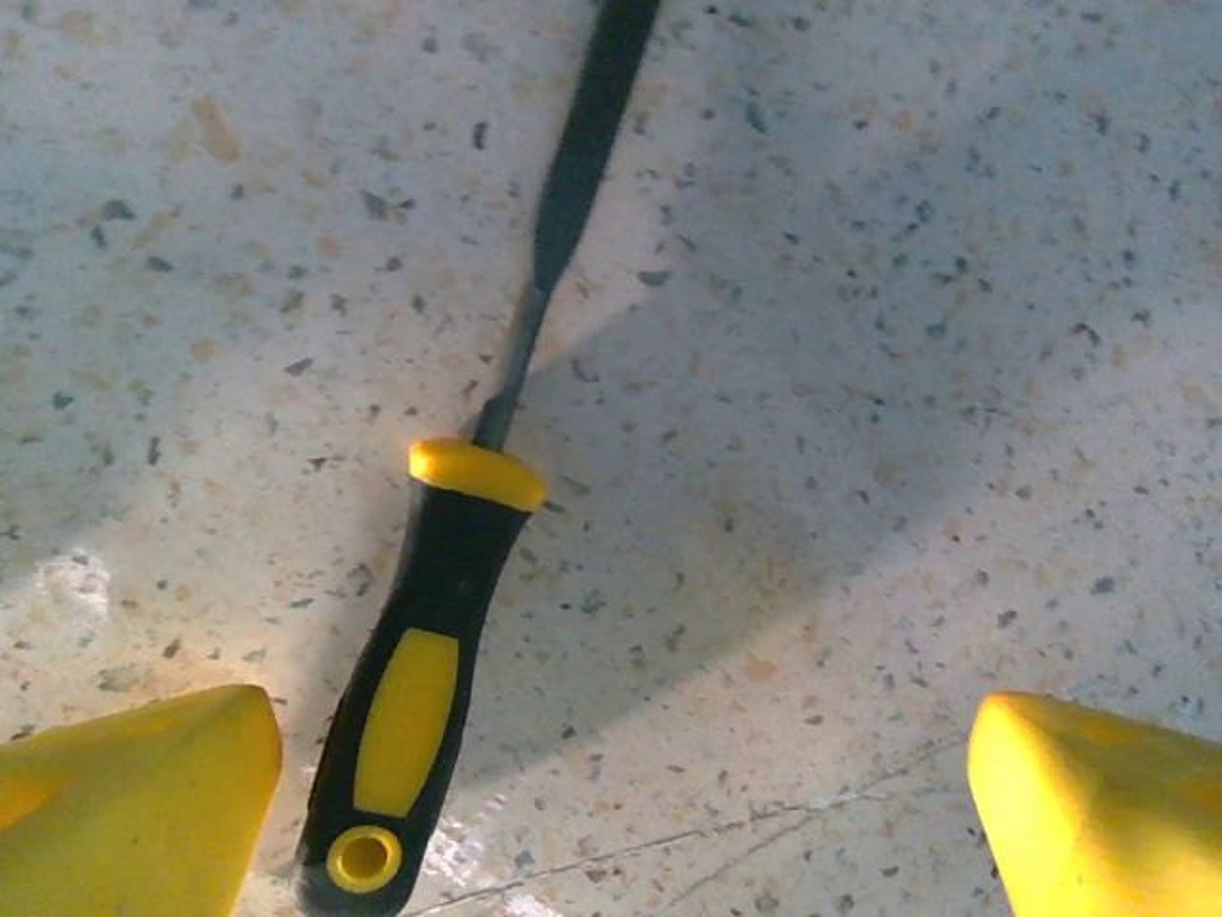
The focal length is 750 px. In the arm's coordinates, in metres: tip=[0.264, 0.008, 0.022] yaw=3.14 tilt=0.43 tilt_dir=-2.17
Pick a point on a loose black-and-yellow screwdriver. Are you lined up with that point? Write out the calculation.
Loose black-and-yellow screwdriver: pixel (430, 669)
Going straight down, the gripper lands at: (598, 685)
Error right in the picture ≈ -0.023 m
Error up in the picture ≈ 0.009 m
Picture right, in the arm's axes = (cos(yaw), sin(yaw)) = (cos(3.14), sin(3.14)) = (-1.000, 0.002)
Picture up, in the arm's axes = (-sin(yaw), cos(yaw)) = (-0.002, -1.000)
Move = error right · picture right + error up · picture up = -0.023 · (-1.000, 0.002) + 0.009 · (-0.002, -1.000) = (0.023, -0.009) m
Target = tip + move = (0.264, 0.008) + (0.023, -0.009) = (0.287, -0.001) m
Length of the move = √(0.023² + (-0.009)²) = 0.025 m
Lined up (within 0.02 m)? 0.025 ≥ 0.02, so no
